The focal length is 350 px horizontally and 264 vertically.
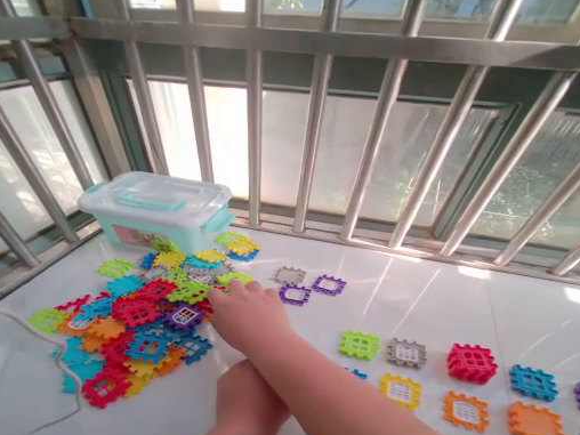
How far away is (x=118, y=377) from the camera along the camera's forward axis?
40.5cm

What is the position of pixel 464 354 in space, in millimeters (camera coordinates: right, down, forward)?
(237, 244, 452)

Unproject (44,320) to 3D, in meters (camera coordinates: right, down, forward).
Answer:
(-0.373, 0.205, 0.495)

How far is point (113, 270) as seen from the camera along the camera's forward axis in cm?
60.8

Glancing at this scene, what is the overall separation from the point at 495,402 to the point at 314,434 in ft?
0.938

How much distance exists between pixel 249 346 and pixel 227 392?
0.076m

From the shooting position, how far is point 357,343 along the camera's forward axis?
48.2 cm

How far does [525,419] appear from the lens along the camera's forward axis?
38.6cm

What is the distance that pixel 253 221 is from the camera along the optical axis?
0.757 metres

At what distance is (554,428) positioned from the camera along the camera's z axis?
0.381 metres

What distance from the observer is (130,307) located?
508 mm

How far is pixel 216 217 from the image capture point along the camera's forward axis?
646 mm

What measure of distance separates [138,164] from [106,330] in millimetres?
519

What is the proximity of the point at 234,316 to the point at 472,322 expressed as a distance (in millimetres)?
407

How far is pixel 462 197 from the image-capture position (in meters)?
0.679

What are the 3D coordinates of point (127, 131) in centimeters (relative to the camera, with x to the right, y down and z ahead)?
(-34.0, -23.0, 77.9)
